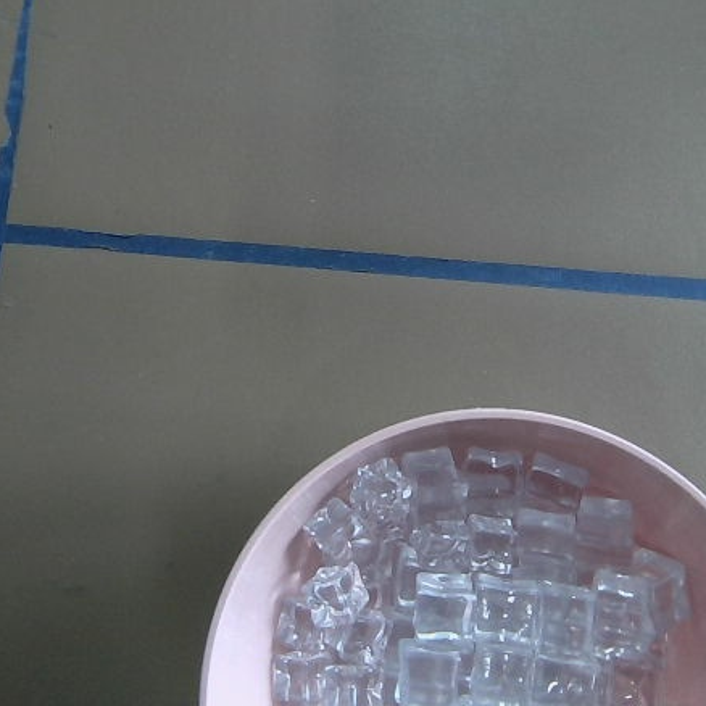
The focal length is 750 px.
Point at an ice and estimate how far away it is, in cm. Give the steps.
Position in the image: (445, 597)
Endpoints: (444, 574), (444, 639)
Size in the image = 639 - 574 = 65 px
True size ≈ 2.5 cm
Distance = focal length · true size / size in the image = 750 · 2.5 / 65 = 28.8 cm
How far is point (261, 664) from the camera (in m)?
0.299
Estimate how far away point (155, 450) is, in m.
0.367
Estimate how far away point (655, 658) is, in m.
0.294
